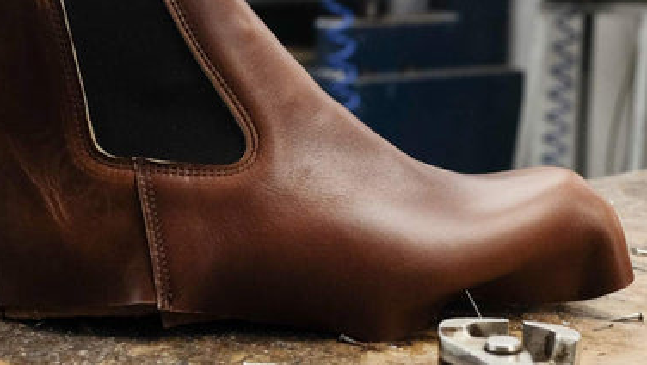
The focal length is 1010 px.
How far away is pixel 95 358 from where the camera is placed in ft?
1.95

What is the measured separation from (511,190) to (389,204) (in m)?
0.10

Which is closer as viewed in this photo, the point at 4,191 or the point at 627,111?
the point at 4,191

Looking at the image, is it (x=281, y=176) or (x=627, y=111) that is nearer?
(x=281, y=176)

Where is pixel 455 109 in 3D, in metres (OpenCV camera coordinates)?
(0.42, -0.23, 3.23)

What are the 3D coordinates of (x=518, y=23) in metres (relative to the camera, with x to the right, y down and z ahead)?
(0.69, -0.56, 3.56)

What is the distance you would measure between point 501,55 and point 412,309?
301 centimetres

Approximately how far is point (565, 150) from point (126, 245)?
9.91 ft

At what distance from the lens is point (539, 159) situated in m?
3.37

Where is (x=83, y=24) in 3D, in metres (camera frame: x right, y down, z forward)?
(-0.14, -0.09, 0.60)

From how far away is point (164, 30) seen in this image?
604mm

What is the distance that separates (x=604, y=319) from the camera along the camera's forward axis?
681mm

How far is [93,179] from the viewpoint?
61 centimetres

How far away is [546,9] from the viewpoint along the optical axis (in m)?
3.09

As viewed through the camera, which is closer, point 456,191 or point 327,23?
point 456,191

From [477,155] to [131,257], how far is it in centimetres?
280

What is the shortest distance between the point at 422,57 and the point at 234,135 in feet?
8.66

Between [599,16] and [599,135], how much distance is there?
0.40 meters

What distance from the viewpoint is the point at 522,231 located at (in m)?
0.63

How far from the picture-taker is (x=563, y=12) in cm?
306

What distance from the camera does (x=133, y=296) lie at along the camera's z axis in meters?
0.62
